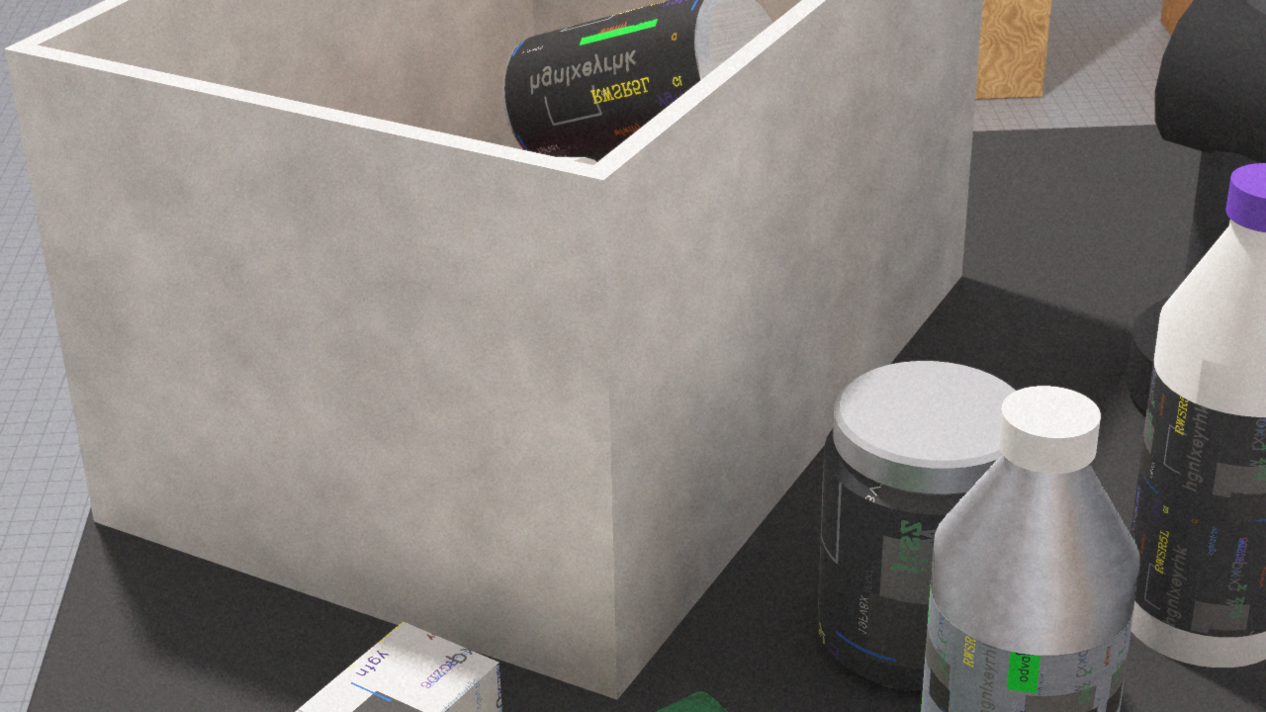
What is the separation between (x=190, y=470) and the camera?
2.703 ft

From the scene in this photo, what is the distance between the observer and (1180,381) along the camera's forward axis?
72.8cm

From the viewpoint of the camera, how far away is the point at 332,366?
0.75 metres

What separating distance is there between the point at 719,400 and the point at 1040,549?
0.656 feet

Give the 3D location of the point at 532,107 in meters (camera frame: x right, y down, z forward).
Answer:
(-0.047, -0.116, 0.933)

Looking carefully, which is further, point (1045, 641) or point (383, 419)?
point (383, 419)

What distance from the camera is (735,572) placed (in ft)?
2.73

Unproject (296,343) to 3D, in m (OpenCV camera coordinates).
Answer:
(-0.128, -0.005, 0.758)

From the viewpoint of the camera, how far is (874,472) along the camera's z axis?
2.365ft

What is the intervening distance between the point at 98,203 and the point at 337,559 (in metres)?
0.17

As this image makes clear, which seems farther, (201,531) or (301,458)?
(201,531)

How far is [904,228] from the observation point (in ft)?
3.10

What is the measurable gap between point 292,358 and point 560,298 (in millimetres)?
133

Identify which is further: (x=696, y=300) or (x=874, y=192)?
(x=874, y=192)

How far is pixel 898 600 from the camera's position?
738 mm

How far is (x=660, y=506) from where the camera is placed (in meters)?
0.76

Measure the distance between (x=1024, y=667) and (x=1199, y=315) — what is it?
0.543 ft
